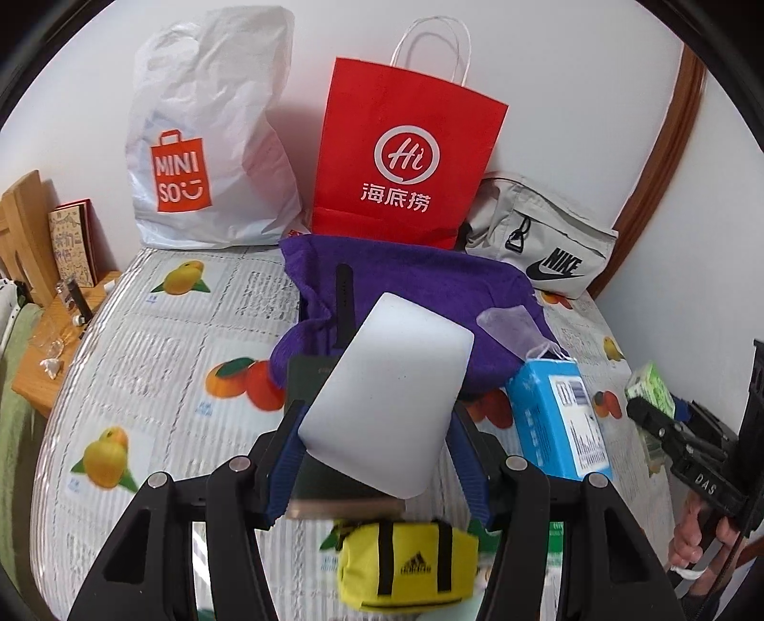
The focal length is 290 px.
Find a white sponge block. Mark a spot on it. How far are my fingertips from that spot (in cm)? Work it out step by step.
Where the fingertips would meet: pixel (376, 408), depth ~ 13.1 cm
White sponge block: pixel (377, 421), depth ~ 9.8 cm
Ahead = object depth - fingertip depth = 9.8 - 13.1 = -3.3 cm
Right of the fingertips ~ 0.1 cm
Down from the fingertips ~ -0.4 cm
Straight-line distance = sqrt(ahead**2 + right**2 + down**2) = sqrt((-3.3)**2 + 0.1**2 + (-0.4)**2) = 3.3 cm
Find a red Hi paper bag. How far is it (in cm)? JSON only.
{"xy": [407, 141], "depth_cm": 31.6}
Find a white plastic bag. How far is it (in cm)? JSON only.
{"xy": [208, 165], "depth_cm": 24.0}
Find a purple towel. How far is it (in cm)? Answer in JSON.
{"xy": [457, 285], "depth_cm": 42.2}
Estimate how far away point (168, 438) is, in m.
0.199
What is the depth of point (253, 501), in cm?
6.2
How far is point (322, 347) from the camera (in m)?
0.290
